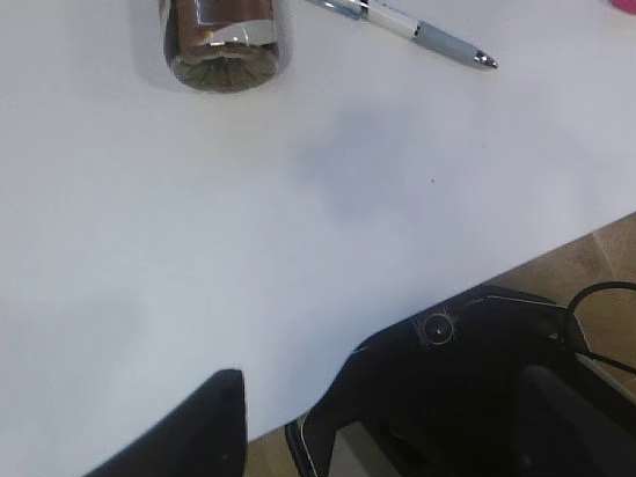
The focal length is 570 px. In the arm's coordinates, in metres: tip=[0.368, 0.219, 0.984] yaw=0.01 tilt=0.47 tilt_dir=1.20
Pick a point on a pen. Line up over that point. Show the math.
Pen: at (423, 34)
Spot straight below the gripper: (308, 337)
Error right in the image ≈ 0.066 m
Error up in the image ≈ 0.183 m
Image right, in the arm's axes = (cos(yaw), sin(yaw)) = (cos(0.01), sin(0.01)) = (1.000, 0.010)
Image up, in the arm's axes = (-sin(yaw), cos(yaw)) = (-0.010, 1.000)
Move = error right * image right + error up * image up = 0.066 * (1.000, 0.010) + 0.183 * (-0.010, 1.000) = (0.064, 0.184) m
Goal = tip + move = (0.368, 0.219) + (0.064, 0.184) = (0.432, 0.403) m
Distance to move = sqrt(0.064^2 + 0.184^2) = 0.195 m
Already lined up (within 0.02 m)? 0.195 >= 0.02, so no
